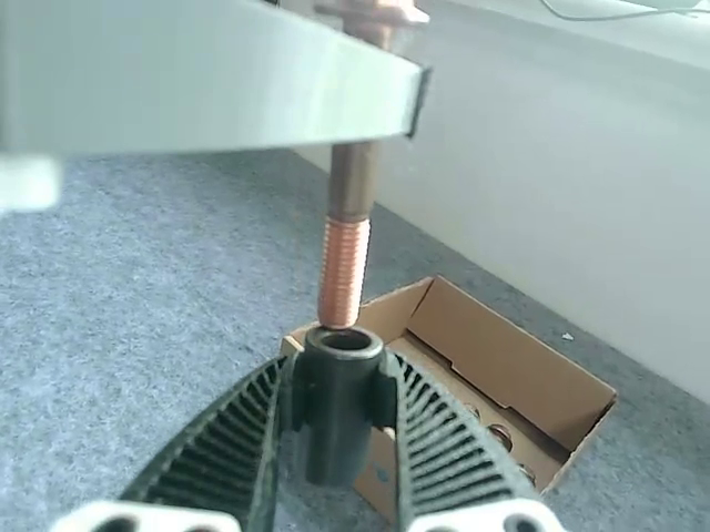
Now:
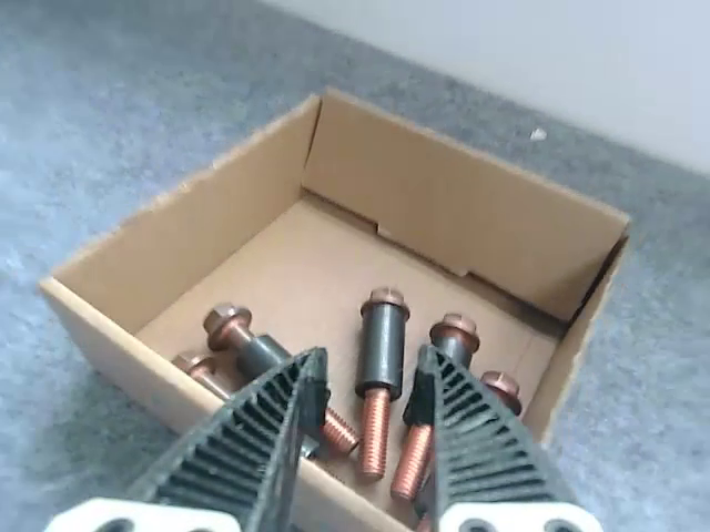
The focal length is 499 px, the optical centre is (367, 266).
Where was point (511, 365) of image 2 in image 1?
[533, 468]
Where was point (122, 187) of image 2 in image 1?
[293, 303]
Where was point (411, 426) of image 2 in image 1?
hidden
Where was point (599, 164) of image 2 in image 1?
[610, 366]
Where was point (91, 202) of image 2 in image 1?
[274, 307]
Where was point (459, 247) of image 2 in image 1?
[506, 389]
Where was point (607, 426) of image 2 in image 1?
[591, 525]
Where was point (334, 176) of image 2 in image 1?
[429, 326]
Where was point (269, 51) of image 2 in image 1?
[388, 241]
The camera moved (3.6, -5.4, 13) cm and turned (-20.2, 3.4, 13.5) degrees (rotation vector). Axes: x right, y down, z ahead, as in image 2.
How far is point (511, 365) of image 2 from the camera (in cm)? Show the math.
In image 1: (533, 468)
Lens distortion: small
With the camera's turn undone = (533, 468) rotated by (20.2, -3.4, -13.5) degrees = (511, 245)
Shift in y = 245 - 365 = -120 px
Pixels from centre = 245 - 266 = -21 px
Depth = (focal length * move down - pixels from centre * move ahead) / shift = (499 * (-5.4) - (-21) * 13) / (-120) = (-2694.6 - (-273)) / (-120) = -2421.6 / (-120) = 20.2 cm
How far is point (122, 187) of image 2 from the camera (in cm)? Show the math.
In image 1: (293, 303)
Lens distortion: small
With the camera's turn undone = (293, 303) rotated by (20.2, -3.4, -13.5) degrees = (249, 145)
Shift in x = 249 - 122 = 127 px
Pixels from centre = 249 - 367 = -118 px
Depth = (focal length * move right - pixels from centre * move ahead) / shift = (499 * 3.6 - (-118) * 13) / 127 = (1796.4 - (-1534)) / 127 = 3330.4 / 127 = 26.2 cm
